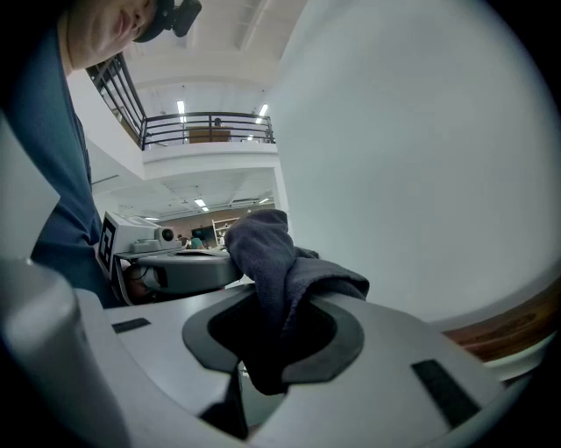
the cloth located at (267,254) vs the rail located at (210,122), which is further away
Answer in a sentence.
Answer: Between the rail located at (210,122) and the cloth located at (267,254), the one that lies farther from the camera is the rail.
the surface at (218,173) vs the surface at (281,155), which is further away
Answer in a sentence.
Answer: Between the surface at (281,155) and the surface at (218,173), the one that lies farther from the camera is the surface at (218,173).
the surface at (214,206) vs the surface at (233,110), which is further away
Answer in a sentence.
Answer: Between the surface at (233,110) and the surface at (214,206), the one that lies farther from the camera is the surface at (214,206).
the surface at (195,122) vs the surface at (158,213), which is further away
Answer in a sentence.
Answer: Between the surface at (158,213) and the surface at (195,122), the one that lies farther from the camera is the surface at (158,213).
